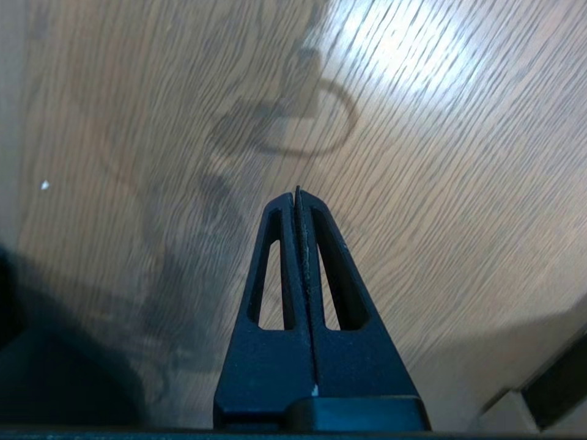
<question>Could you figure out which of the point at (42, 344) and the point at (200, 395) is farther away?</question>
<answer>the point at (200, 395)</answer>
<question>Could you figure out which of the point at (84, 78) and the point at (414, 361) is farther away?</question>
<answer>the point at (414, 361)</answer>
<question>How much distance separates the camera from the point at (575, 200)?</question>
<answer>roughly 385mm</answer>
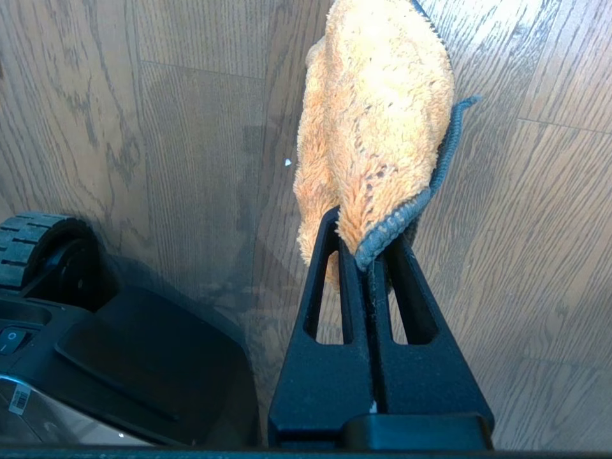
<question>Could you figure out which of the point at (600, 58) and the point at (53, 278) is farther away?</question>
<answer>the point at (53, 278)</answer>
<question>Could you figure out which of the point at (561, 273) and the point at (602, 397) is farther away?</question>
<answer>the point at (602, 397)</answer>
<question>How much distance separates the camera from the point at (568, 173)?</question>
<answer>roughly 422mm</answer>
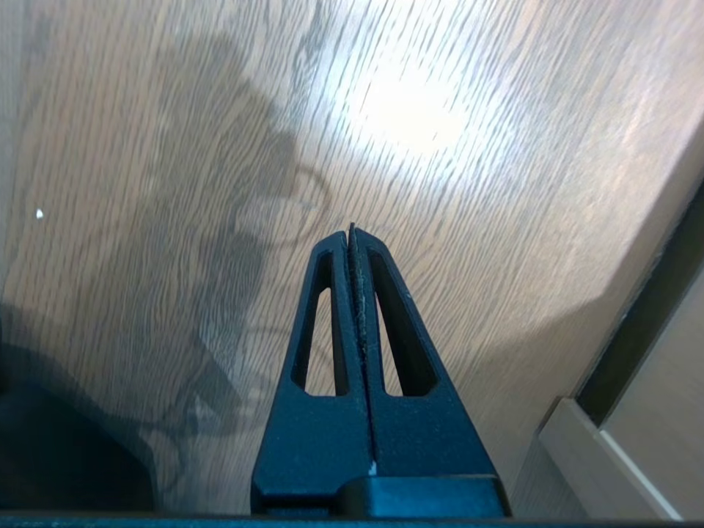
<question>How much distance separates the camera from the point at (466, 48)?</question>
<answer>roughly 424mm</answer>
